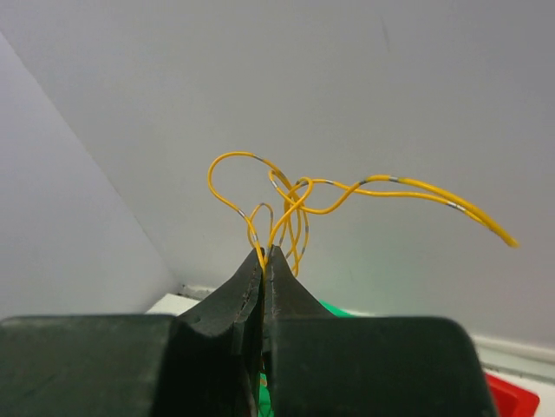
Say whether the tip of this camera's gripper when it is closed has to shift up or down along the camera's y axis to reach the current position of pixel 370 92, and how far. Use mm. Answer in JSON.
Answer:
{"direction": "up", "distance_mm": 121}

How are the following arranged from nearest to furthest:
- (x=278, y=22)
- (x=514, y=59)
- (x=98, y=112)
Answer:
1. (x=514, y=59)
2. (x=278, y=22)
3. (x=98, y=112)

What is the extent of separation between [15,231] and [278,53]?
59.4 centimetres

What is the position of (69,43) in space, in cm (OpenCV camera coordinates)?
(-32.6, -26.1, 52.8)

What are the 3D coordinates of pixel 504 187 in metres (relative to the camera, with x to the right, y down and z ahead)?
(0.182, -0.019, 0.274)

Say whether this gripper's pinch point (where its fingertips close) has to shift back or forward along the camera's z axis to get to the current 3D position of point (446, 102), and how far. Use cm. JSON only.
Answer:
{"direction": "forward", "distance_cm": 11.5}

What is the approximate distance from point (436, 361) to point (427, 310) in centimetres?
41.7

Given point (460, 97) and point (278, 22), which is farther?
point (278, 22)

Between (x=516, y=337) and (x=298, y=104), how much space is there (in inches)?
12.83

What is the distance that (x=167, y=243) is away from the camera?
0.749 metres

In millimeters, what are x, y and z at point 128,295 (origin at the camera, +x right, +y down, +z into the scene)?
(-332, 187, 753)

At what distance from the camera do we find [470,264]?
0.333 metres

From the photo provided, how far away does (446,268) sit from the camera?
1.159 ft

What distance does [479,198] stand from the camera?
11.47 inches

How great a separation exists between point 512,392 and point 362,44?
27.9 centimetres

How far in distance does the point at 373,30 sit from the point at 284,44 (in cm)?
8.7

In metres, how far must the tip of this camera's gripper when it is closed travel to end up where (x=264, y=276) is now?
0.042

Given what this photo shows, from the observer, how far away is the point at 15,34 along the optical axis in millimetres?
611

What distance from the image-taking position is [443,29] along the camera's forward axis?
23.8 cm

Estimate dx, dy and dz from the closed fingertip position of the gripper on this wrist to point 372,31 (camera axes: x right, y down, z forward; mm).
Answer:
(78, -159, 117)

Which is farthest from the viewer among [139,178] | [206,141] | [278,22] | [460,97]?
[139,178]

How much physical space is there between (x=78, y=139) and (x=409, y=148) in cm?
67.2

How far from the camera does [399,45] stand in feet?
0.856

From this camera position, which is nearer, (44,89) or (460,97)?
(460,97)

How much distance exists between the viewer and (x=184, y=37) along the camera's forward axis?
1.271ft

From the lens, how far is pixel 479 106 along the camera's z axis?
25.2 cm
